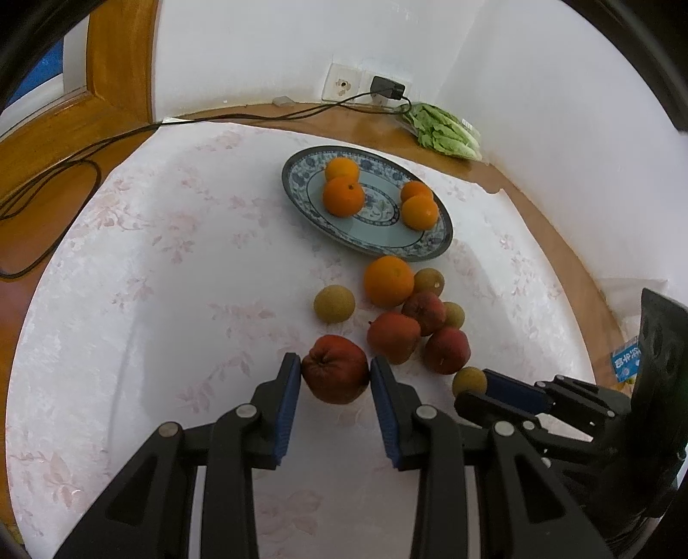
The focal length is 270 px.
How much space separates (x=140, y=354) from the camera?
0.120 metres

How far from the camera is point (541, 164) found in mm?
466

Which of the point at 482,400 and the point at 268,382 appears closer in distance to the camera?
the point at 268,382

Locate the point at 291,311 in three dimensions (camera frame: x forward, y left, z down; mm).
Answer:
(165, 27, 11)

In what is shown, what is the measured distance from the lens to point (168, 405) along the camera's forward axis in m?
0.111

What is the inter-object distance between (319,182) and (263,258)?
4.40 inches

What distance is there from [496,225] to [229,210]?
35.2cm

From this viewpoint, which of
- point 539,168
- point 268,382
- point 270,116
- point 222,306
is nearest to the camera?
point 268,382

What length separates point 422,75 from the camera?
1.633ft

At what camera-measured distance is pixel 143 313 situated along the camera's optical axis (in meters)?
0.133

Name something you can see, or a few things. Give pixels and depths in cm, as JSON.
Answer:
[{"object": "worktop", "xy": [151, 344], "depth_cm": 12.5}, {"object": "red apple", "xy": [336, 375], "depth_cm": 10.8}]

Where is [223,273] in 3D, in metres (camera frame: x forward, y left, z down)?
(0.165, 0.074, -0.014)

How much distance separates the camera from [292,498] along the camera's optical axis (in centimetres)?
10.4

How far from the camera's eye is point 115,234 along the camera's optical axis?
0.152m

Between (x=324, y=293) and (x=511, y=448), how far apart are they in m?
0.128

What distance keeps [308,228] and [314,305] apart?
0.077 meters

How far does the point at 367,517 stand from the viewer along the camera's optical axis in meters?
0.106

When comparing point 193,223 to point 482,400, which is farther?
point 193,223
